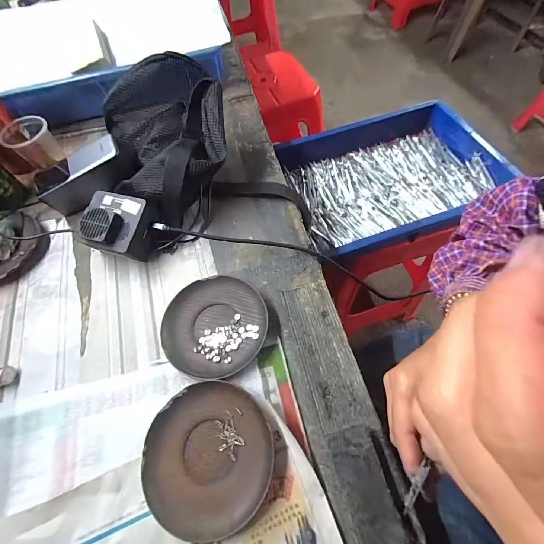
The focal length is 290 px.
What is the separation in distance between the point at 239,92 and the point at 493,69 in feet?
5.605

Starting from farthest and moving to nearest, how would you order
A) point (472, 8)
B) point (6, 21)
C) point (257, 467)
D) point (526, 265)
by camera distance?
point (472, 8) > point (6, 21) > point (257, 467) > point (526, 265)

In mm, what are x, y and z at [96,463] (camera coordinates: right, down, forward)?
(-166, 181, 283)

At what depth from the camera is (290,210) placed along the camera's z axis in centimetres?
40.7

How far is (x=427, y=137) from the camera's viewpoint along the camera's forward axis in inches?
24.94

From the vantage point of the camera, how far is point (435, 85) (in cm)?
147.8

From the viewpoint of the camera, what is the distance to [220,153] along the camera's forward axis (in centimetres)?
38.9

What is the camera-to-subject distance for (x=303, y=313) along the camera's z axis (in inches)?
13.47

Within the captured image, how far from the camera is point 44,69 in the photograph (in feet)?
1.747

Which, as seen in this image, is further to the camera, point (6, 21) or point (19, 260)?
point (6, 21)

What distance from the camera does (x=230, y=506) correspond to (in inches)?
10.10

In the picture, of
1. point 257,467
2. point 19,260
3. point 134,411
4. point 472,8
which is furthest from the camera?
point 472,8

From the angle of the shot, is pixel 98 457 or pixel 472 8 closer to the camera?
pixel 98 457

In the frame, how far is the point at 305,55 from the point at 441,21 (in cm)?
80.5

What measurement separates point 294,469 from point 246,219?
29.2 cm

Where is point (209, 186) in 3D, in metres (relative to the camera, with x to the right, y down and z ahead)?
(-0.087, -0.120, 0.395)

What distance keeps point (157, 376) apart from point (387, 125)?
0.651 m

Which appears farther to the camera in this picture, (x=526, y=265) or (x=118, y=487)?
(x=118, y=487)

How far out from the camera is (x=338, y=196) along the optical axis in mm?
553

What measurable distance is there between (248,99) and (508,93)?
1.630 m

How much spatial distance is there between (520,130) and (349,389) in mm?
1613

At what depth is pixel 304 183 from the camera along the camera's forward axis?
574 millimetres

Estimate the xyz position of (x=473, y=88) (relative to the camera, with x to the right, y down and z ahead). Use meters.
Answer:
(1.037, -0.950, 1.433)
